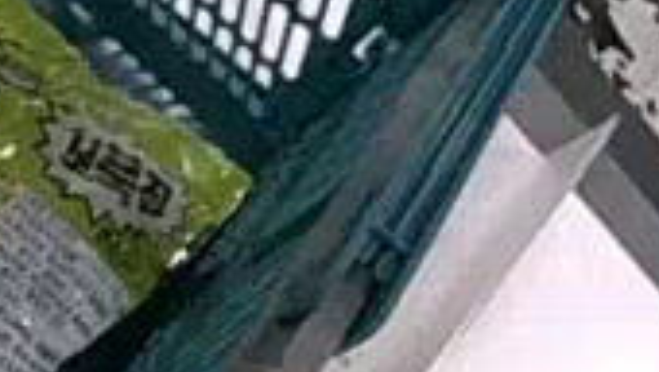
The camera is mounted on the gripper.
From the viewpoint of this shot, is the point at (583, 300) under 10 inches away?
no
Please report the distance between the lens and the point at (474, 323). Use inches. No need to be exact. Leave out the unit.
14
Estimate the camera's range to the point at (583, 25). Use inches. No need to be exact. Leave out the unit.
63
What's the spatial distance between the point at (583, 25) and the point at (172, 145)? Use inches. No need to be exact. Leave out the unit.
57
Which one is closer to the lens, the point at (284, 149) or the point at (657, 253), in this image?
point at (284, 149)
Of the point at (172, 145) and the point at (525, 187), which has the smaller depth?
point at (172, 145)
